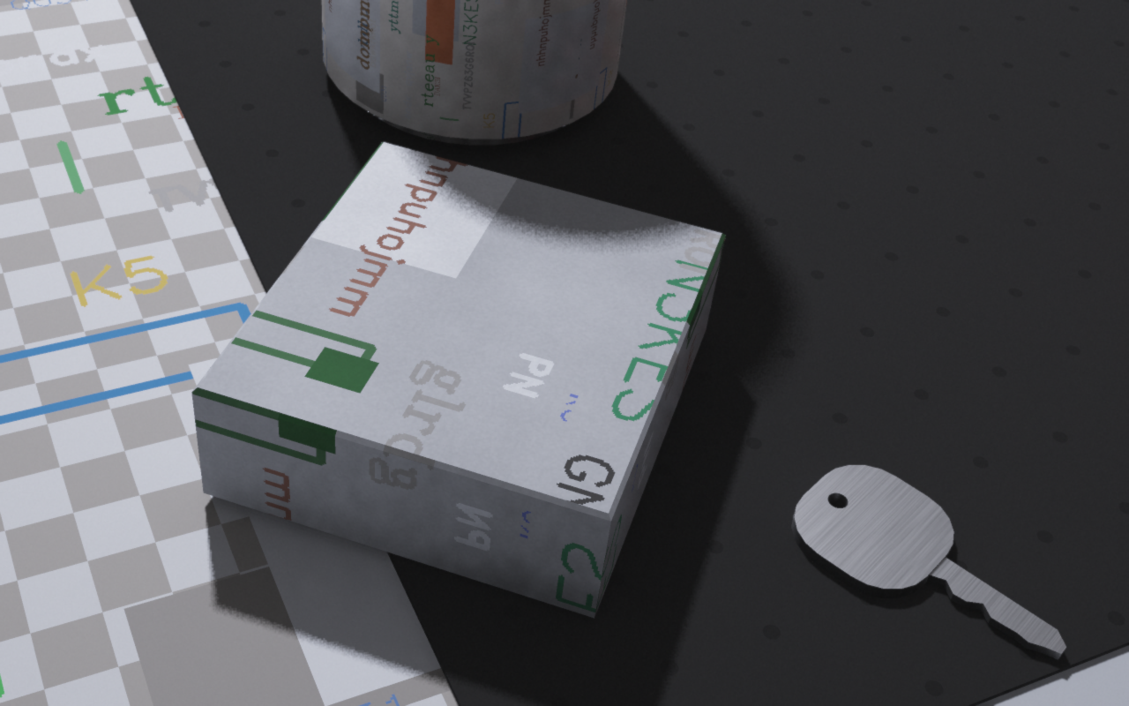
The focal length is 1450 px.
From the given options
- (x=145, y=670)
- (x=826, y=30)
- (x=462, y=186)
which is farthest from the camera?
(x=826, y=30)

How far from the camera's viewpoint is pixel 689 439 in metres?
0.295

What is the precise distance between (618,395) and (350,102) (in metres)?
0.147

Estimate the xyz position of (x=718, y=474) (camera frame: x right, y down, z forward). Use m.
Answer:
(0.031, 0.024, 0.288)

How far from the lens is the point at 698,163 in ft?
1.202

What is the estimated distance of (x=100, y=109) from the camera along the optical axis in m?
0.362

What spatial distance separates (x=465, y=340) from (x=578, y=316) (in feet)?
0.075

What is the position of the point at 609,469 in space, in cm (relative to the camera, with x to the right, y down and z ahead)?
(0.8, 2.0, 24.8)

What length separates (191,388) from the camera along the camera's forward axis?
0.294 meters

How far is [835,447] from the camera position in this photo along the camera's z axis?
0.297 meters

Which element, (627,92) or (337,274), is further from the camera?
(627,92)

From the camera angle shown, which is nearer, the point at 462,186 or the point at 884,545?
the point at 884,545

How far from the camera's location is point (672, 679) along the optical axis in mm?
252

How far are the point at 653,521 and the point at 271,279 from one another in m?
0.104

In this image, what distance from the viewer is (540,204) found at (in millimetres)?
301

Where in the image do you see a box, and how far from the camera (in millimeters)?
(464, 374), 262 millimeters

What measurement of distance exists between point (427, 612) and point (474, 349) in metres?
0.048

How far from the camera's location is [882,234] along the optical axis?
35.2cm
